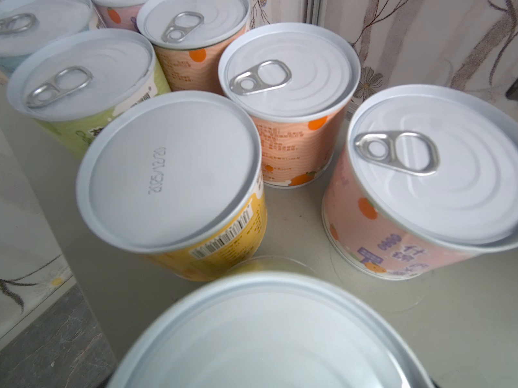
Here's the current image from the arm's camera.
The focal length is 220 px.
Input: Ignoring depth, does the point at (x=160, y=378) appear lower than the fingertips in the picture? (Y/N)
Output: Y
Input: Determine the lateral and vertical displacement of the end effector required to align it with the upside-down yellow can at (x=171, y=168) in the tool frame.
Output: Left by 4.0 cm, up by 5.5 cm
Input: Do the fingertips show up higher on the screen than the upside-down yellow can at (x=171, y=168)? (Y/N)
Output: N
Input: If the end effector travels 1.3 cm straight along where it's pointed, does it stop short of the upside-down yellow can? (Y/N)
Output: Y
